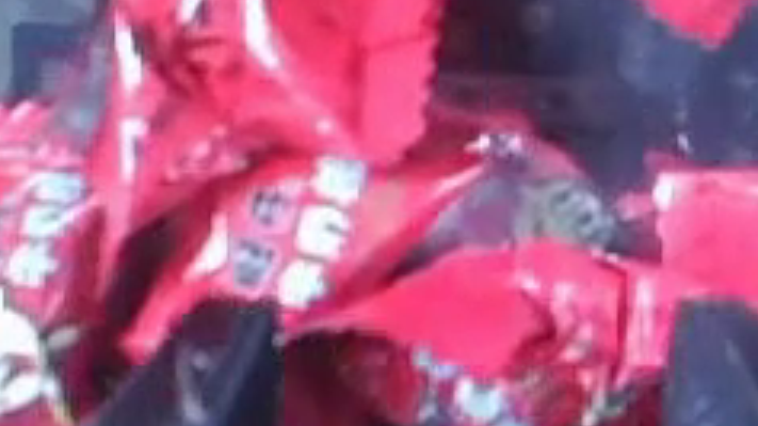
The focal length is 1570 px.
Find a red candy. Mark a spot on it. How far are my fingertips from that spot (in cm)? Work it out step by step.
Where the fingertips would meet: at (477, 409), depth ≈ 12.0 cm
Red candy: at (490, 379), depth ≈ 12.9 cm
Ahead = object depth - fingertip depth = 12.9 - 12.0 = 0.9 cm
Right of the fingertips ≈ 0.1 cm
Down from the fingertips ≈ 0.0 cm
Straight-line distance = √(ahead² + right² + down²) = √(0.9² + 0.1² + 0.0²) = 0.9 cm
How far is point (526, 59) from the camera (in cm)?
14.8
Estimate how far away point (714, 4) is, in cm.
13.0
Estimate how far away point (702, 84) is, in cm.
14.7
